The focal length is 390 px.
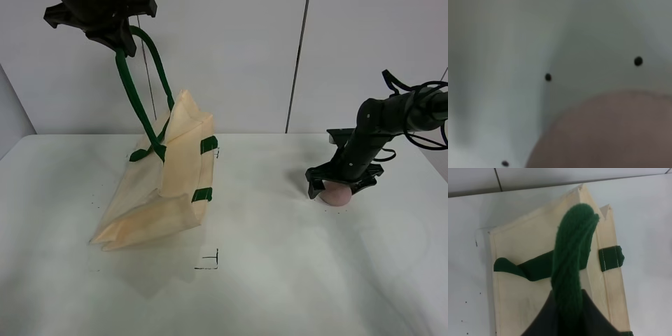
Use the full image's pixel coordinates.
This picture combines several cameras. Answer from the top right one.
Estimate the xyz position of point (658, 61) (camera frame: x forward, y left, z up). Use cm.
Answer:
(12.9, -3.2, 0.7)

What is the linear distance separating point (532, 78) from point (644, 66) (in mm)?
38

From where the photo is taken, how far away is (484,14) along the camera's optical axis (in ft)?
0.436

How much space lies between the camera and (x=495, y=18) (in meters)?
0.133

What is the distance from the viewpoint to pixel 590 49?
0.131m

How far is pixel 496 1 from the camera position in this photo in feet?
0.432

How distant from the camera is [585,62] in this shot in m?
0.132

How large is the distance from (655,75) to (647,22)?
0.017 m

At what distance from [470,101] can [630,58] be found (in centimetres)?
5.6

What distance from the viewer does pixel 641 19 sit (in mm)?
127

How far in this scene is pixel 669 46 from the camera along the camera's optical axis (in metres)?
0.127

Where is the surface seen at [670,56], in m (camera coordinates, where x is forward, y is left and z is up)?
(0.128, -0.036, 0.009)

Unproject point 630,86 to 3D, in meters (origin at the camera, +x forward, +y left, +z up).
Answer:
(0.130, -0.024, -0.001)

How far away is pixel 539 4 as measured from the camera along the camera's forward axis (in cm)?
13.0

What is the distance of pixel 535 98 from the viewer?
135 mm

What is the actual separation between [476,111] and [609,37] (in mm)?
52

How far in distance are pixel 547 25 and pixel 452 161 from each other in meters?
0.059
